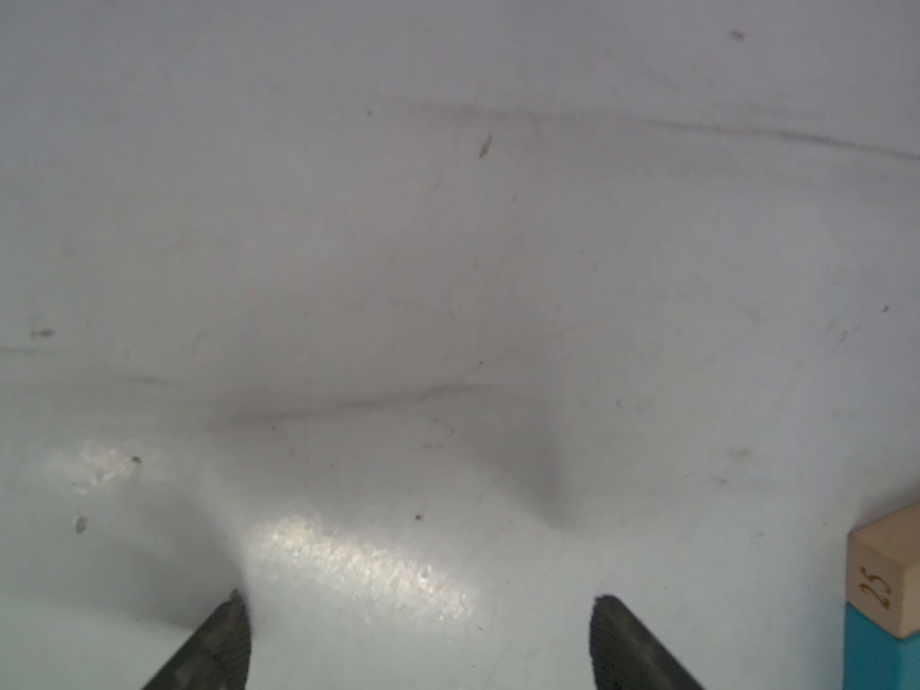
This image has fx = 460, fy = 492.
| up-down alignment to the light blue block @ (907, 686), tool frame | down by 5 cm |
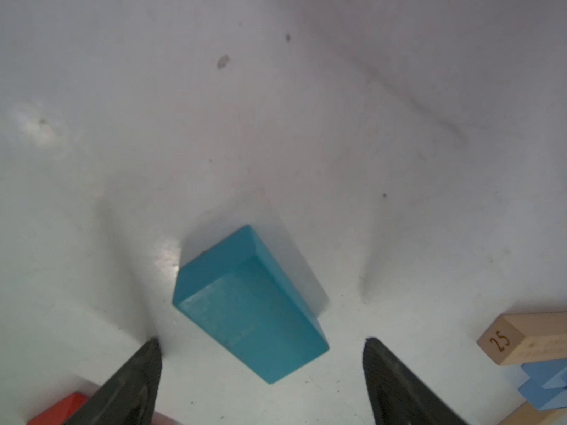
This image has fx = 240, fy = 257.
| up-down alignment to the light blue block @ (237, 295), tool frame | up by 3 cm |
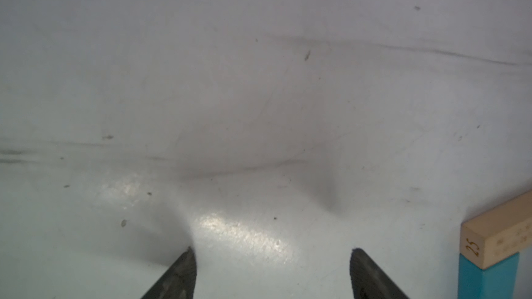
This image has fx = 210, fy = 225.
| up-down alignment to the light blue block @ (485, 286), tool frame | down by 5 cm |
